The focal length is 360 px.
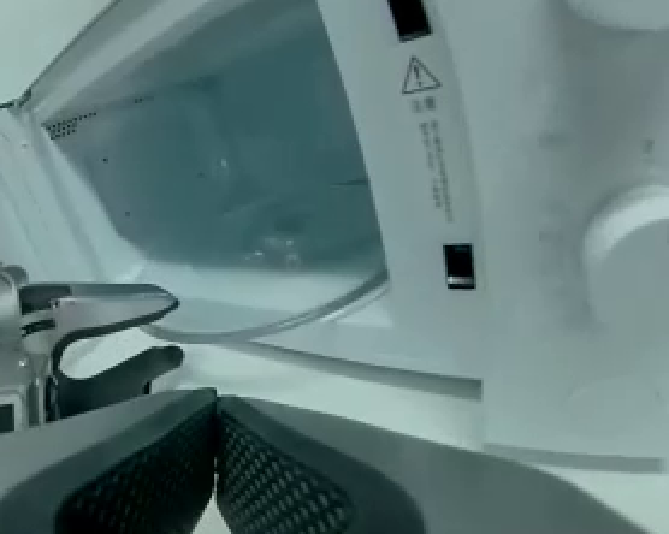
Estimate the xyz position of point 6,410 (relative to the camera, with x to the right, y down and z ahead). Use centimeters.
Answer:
(-12.3, 6.3, 10.4)

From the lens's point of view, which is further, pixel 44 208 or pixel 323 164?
pixel 323 164

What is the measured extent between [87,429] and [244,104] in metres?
0.44

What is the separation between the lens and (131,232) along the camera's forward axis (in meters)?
0.34

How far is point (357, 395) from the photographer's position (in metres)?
0.22

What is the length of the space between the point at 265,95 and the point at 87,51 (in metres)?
0.26

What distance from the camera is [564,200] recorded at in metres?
0.10

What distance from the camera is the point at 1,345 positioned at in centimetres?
12.2

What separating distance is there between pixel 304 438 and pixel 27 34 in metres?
0.98

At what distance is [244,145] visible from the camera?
0.47 metres

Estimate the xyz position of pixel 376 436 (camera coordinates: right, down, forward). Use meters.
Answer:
(0.011, 0.041, 0.088)

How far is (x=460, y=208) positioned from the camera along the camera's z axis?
0.14 m

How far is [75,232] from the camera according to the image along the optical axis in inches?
11.03

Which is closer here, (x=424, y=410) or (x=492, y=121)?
(x=492, y=121)

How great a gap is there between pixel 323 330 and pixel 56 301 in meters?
0.16

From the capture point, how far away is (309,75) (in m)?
0.38

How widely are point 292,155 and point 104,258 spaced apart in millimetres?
260

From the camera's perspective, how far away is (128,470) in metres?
0.06

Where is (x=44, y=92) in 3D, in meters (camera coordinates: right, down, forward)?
(-0.227, -0.139, 0.208)

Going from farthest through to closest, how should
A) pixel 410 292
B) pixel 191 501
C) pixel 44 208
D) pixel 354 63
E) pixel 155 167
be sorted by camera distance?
pixel 155 167 > pixel 44 208 > pixel 410 292 > pixel 354 63 > pixel 191 501

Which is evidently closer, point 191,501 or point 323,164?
point 191,501

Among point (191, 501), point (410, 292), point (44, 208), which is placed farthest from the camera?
point (44, 208)

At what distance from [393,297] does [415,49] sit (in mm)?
109
